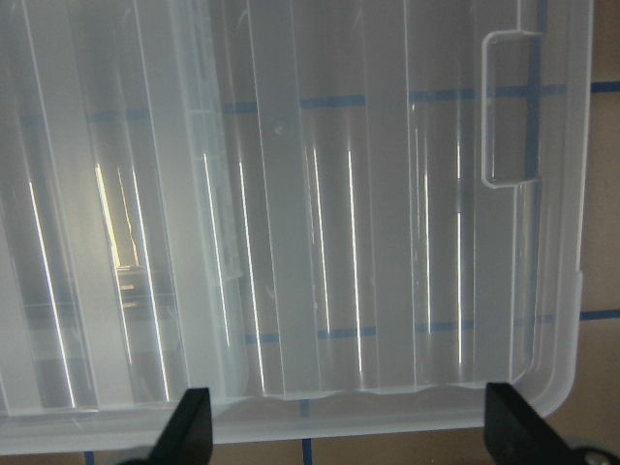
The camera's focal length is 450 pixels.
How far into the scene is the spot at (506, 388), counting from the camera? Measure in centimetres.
13.5 centimetres

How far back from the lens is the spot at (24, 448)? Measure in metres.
0.317 metres

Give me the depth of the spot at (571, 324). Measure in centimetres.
28.5 centimetres

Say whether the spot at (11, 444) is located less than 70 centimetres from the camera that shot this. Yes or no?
yes

